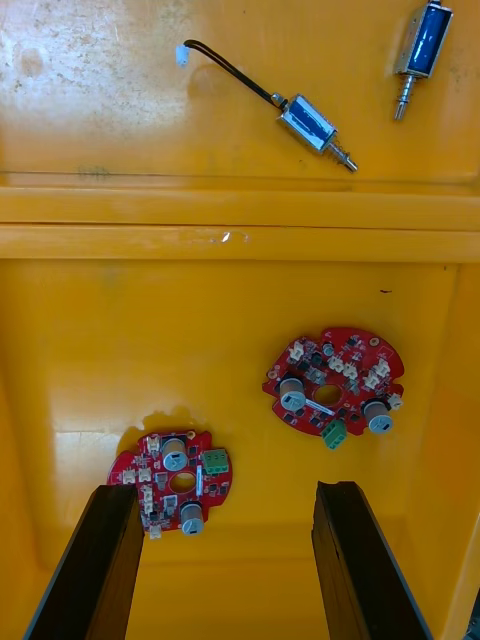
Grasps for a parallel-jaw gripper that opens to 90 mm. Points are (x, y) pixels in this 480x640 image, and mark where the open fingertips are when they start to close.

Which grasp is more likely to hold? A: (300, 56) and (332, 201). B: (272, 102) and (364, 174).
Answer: B

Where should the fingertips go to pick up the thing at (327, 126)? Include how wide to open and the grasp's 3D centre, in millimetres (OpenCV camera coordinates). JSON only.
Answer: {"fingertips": [[299, 167], [342, 110]], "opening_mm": 37, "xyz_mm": [51, -96, 220]}

